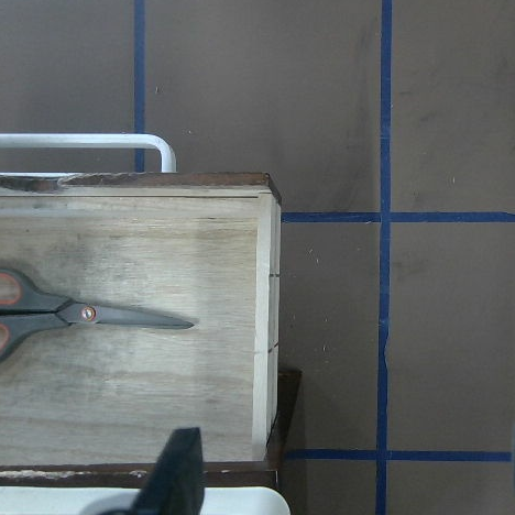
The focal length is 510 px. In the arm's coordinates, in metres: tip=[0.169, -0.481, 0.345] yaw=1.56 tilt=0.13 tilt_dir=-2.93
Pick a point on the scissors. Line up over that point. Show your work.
Scissors: pixel (13, 310)
Spot straight below the gripper: (341, 316)
Gap right in the picture ~ -0.253 m
Gap up in the picture ~ 0.021 m
Picture right, in the arm's axes = (cos(yaw), sin(yaw)) = (cos(1.56), sin(1.56)) = (0.011, 1.000)
Picture up, in the arm's axes = (-sin(yaw), cos(yaw)) = (-1.000, 0.011)
Move = gap right * picture right + gap up * picture up = -0.253 * (0.011, 1.000) + 0.021 * (-1.000, 0.011) = (-0.024, -0.253) m
Goal = tip + move = (0.169, -0.481) + (-0.024, -0.253) = (0.145, -0.734) m
Distance to move = sqrt((-0.024)**2 + (-0.253)**2) = 0.254 m
Lined up already (within 0.02 m)? 0.254 >= 0.02, so no
